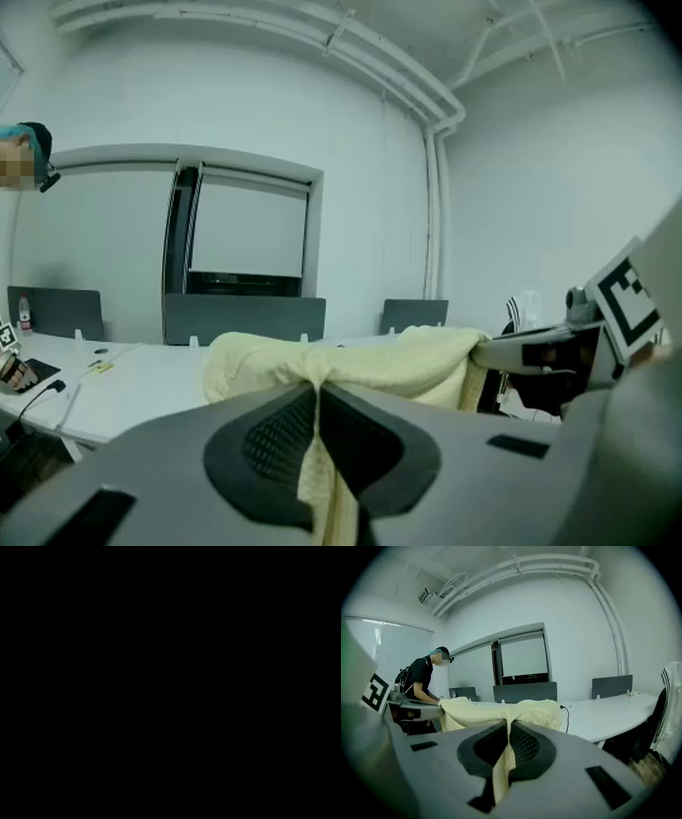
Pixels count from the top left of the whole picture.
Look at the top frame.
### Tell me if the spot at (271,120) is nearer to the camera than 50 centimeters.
Nope

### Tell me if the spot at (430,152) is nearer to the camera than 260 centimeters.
Yep

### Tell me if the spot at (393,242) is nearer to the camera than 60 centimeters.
Nope

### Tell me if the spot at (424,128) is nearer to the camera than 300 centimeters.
Yep

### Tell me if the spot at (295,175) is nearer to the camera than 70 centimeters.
Nope

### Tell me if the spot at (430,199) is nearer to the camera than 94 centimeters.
Nope

